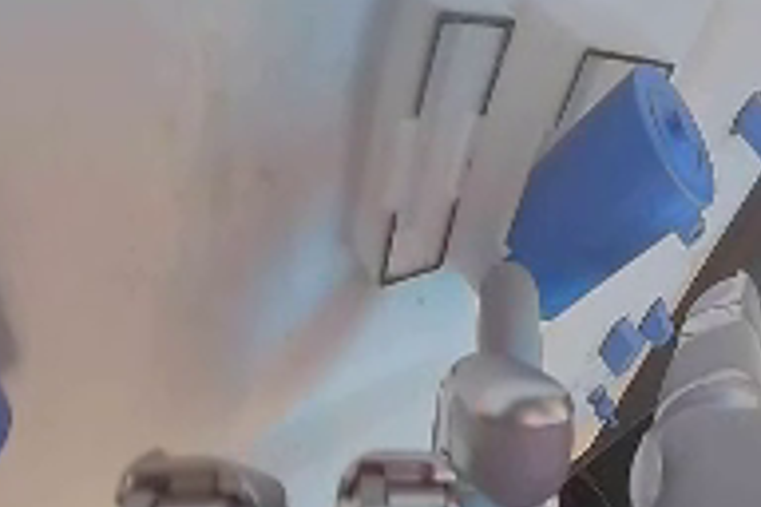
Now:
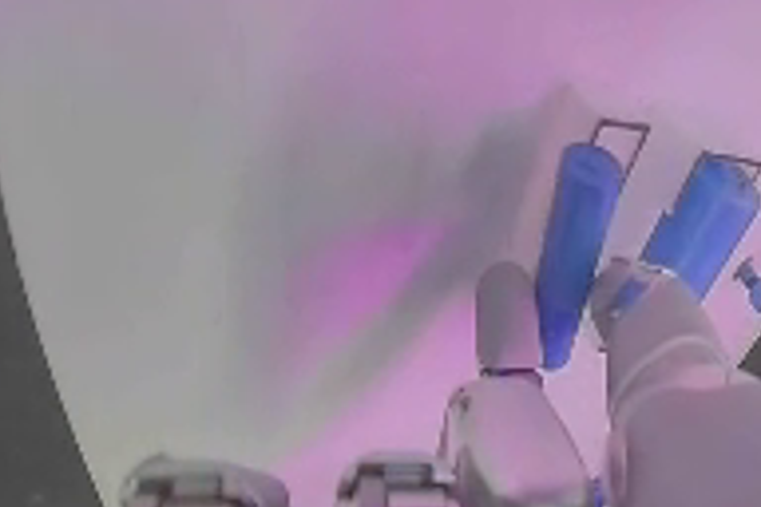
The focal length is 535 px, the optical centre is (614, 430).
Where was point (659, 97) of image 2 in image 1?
out of view
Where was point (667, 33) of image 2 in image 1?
out of view
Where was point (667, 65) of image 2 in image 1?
out of view
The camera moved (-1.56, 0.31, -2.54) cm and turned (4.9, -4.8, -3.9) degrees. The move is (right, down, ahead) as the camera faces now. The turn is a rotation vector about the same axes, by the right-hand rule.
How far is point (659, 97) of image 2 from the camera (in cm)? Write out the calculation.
Same point in image 1: out of view, so can't triangulate
Depth ≈ 13.8 cm
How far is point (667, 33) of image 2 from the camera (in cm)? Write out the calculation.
Same point in image 1: out of view, so can't triangulate
Depth ≈ 12.3 cm
